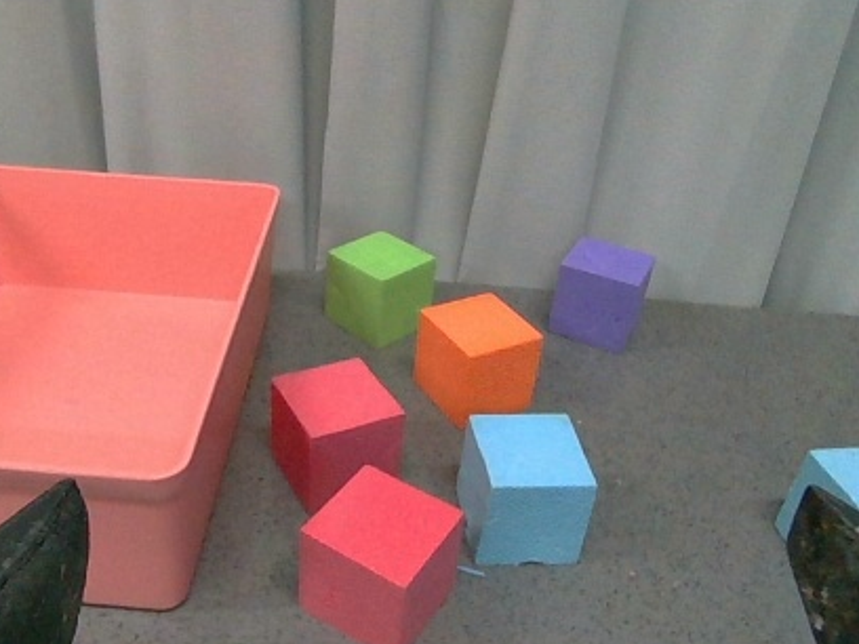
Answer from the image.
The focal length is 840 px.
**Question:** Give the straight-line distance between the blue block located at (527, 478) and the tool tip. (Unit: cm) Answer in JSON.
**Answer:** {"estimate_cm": 35}

